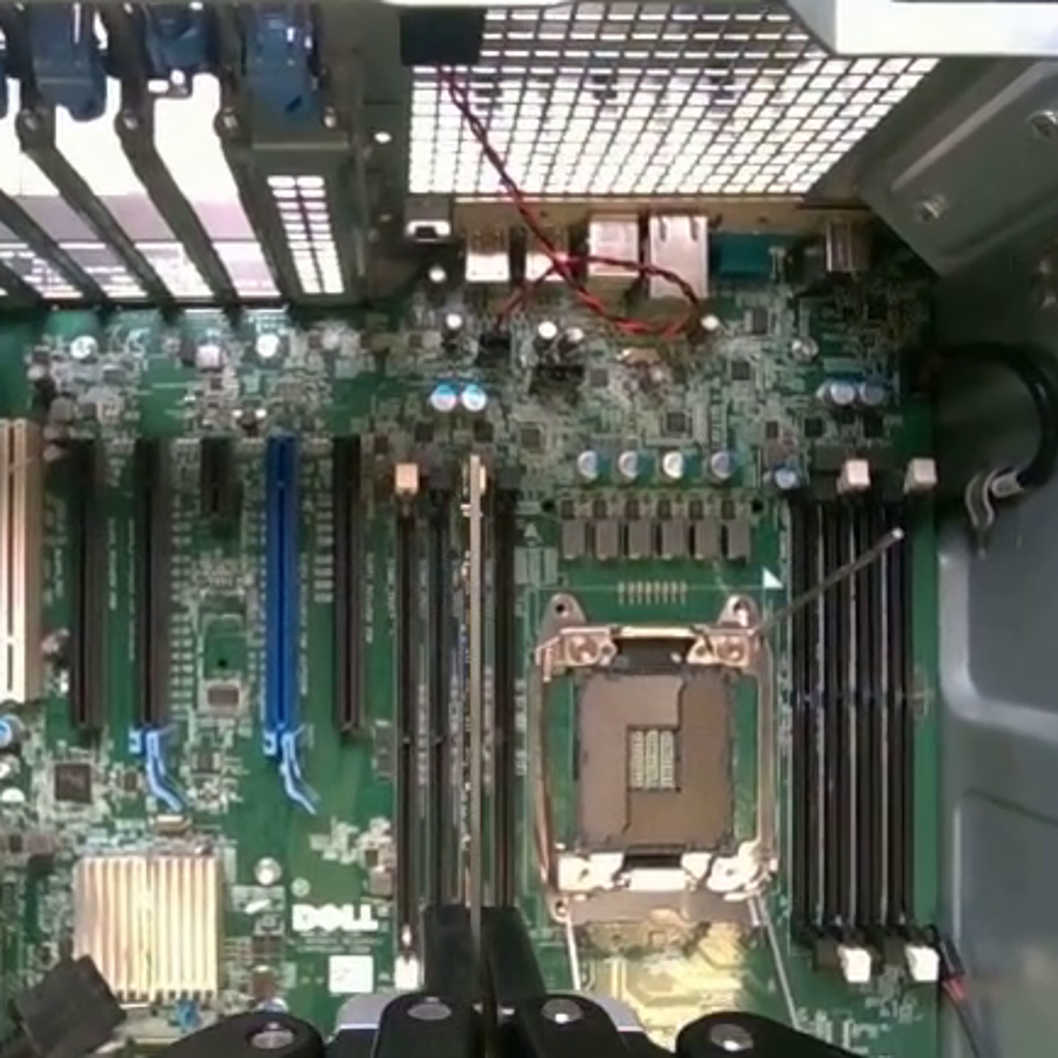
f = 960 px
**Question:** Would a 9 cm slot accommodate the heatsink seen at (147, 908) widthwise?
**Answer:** Yes

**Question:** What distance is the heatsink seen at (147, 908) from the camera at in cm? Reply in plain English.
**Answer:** Maybe 29.5 cm.

